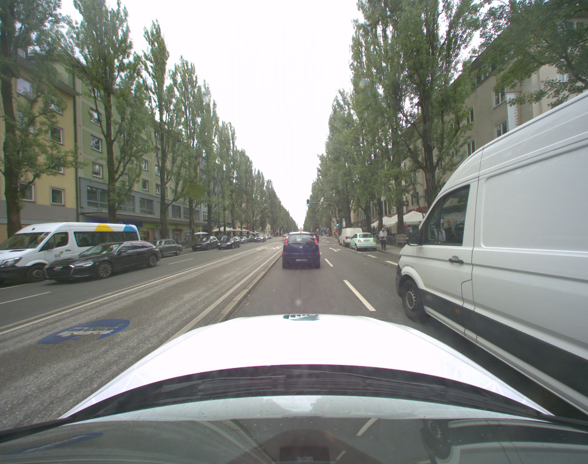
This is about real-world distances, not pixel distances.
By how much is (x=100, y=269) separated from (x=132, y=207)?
2493cm

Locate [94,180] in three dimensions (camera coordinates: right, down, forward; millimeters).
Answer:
(-22082, -5434, 23882)

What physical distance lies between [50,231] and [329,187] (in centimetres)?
4718

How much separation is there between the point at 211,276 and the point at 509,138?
7758 mm

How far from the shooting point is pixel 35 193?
18.5 m

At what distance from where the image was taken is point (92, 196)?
25.9m

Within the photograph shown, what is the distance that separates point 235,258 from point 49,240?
8.08 meters

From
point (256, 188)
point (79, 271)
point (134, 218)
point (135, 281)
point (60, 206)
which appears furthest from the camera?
point (256, 188)

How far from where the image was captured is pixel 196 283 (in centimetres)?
651

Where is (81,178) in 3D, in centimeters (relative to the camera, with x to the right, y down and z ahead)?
(-2209, -527, 2241)

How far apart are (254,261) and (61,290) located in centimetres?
682

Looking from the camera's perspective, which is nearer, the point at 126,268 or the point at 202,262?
the point at 126,268

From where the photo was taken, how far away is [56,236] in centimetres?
980

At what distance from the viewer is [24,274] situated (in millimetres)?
8577

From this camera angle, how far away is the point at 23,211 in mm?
12875

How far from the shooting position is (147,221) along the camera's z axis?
31.7 metres

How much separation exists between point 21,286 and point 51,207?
1707 centimetres

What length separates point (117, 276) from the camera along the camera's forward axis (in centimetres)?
927

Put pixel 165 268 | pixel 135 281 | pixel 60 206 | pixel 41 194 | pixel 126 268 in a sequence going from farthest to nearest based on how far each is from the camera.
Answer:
pixel 60 206 > pixel 41 194 > pixel 165 268 > pixel 126 268 > pixel 135 281

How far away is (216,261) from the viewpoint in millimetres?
12191

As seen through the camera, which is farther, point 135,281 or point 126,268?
point 126,268

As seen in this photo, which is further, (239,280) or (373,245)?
(373,245)

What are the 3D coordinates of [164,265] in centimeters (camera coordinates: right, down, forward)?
(-749, 194, 1231)
